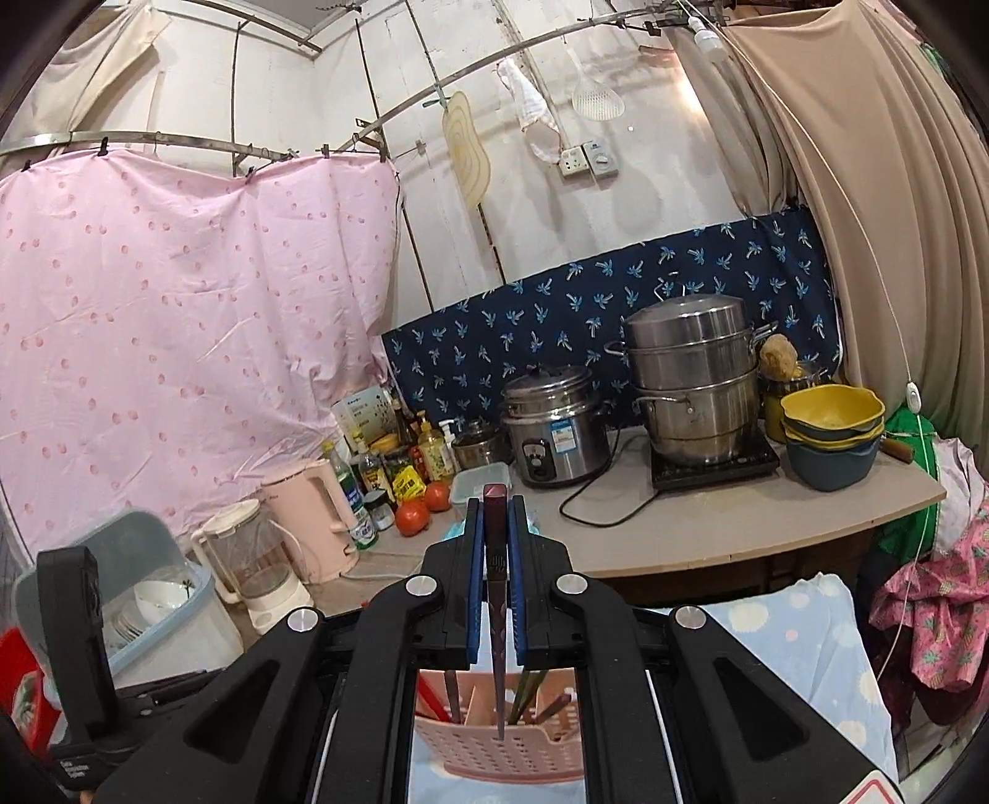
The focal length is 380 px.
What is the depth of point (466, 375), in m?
1.265
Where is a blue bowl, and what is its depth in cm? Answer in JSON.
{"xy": [822, 470], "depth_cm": 50.2}
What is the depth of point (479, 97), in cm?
100.8
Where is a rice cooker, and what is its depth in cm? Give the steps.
Location: (554, 422)
Opposite edges: (510, 434), (601, 416)
Apparent size = sqrt((601 - 510)^2 + (434 - 416)^2) = 93 px
Physical size ≈ 22.5 cm
Distance = focal length * physical size / apparent size = 380 * 22.5 / 93 = 91.9 cm
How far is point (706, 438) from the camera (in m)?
0.673
